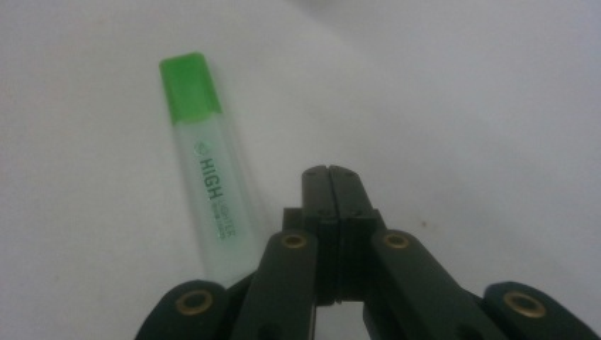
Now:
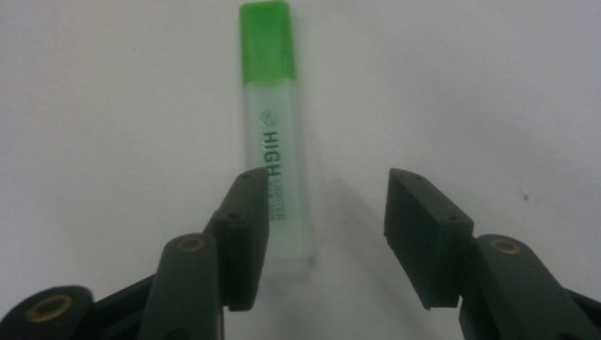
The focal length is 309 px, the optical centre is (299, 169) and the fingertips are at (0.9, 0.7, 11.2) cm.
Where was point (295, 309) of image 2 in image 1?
out of view
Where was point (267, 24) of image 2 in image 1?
[190, 69]
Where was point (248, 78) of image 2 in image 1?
[177, 118]
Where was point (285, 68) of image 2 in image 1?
[210, 105]
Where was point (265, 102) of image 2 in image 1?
[197, 136]
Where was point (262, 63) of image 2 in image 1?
[188, 102]
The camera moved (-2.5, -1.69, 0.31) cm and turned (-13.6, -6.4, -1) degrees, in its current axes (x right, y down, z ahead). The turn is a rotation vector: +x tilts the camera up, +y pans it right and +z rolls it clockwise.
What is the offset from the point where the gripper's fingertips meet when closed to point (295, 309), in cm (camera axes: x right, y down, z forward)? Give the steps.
In image 1: out of view, so can't triangulate
Estimated depth ~ 13.3 cm
Right of the camera = (x - centre x) * depth / focal length = (295 - 299) * 13.3 / 309 = -0.2 cm
Down from the camera = (y - centre y) * depth / focal length = (309 - 169) * 13.3 / 309 = 6.0 cm
Offset = (right, down, depth) - fingertips = (-0.2, 6.0, 13.3) - (0.9, 0.7, 11.2) = (-1.1, 5.3, 2.1) cm
Between the fingers? no
